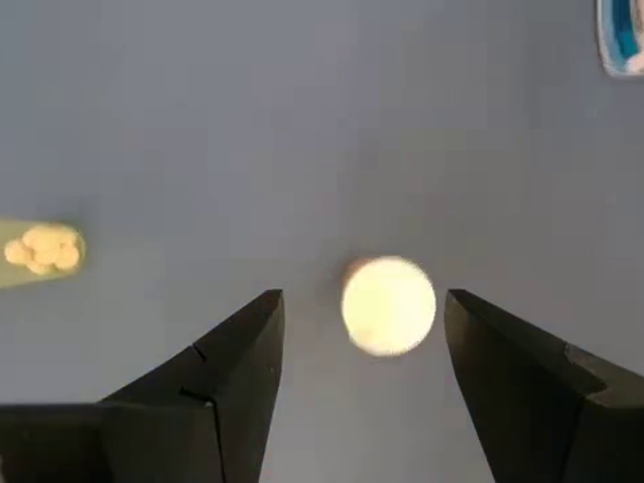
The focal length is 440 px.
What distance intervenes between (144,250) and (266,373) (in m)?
0.12

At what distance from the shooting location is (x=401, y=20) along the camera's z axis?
18.1 centimetres

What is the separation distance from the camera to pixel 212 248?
0.596 feet

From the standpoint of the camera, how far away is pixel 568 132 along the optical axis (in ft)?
0.59

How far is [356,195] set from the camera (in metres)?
0.18

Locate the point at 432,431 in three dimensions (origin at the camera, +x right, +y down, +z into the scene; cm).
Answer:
(4.7, 8.0, 18.1)

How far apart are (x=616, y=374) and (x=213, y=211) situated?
151 millimetres

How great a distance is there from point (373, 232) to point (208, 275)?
71 millimetres

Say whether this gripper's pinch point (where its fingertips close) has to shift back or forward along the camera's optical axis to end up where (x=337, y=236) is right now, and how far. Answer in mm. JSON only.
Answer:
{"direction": "forward", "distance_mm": 72}

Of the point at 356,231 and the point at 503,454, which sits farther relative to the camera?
the point at 356,231

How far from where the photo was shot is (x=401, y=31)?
181mm

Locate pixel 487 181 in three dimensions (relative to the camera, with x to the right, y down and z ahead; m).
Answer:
(0.070, -0.025, 0.181)

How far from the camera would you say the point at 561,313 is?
181 mm

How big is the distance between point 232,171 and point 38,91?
8.7 cm

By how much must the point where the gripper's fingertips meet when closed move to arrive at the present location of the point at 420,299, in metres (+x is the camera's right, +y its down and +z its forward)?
(0.014, -0.002, 0.011)

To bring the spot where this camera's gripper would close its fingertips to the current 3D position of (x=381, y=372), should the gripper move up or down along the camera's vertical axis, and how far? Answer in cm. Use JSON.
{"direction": "down", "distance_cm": 3.7}

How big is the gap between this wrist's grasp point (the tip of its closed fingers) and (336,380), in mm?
83

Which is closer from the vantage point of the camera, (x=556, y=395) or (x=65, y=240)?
(x=556, y=395)

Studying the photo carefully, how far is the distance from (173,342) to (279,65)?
0.405ft

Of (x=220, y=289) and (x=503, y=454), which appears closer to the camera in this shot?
(x=503, y=454)

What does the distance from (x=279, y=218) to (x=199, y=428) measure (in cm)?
13.3

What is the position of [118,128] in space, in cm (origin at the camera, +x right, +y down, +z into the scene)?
(-8.4, -4.7, 18.2)

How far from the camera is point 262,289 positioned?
7.14 inches

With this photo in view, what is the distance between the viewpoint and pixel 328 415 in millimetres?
181

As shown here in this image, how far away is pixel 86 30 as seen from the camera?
0.595 feet
